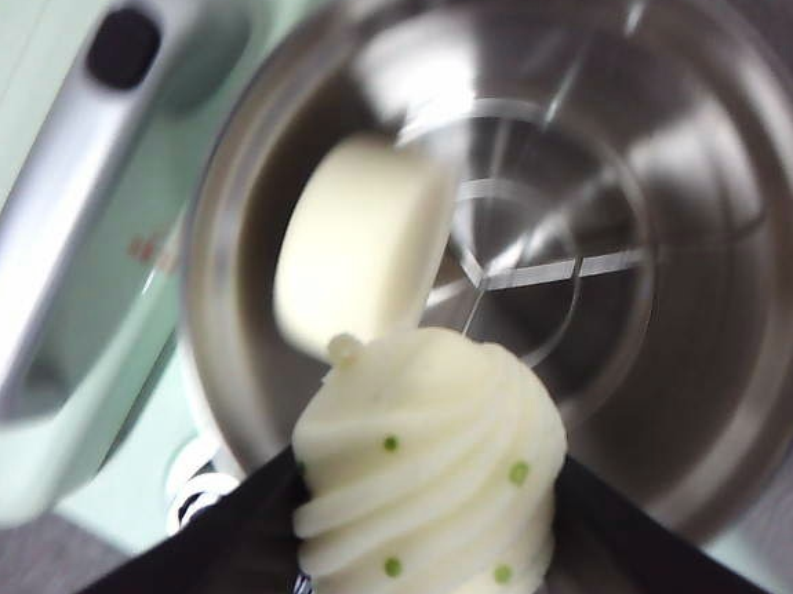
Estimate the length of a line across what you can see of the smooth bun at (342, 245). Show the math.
Real span ≈ 4.4 cm
Opposite edges: (287, 226), (435, 279)
Span in the image = √((435 - 287)² + (279 - 226)²) = 157 px
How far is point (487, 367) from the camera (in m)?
0.102
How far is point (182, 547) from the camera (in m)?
0.082
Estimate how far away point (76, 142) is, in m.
0.158
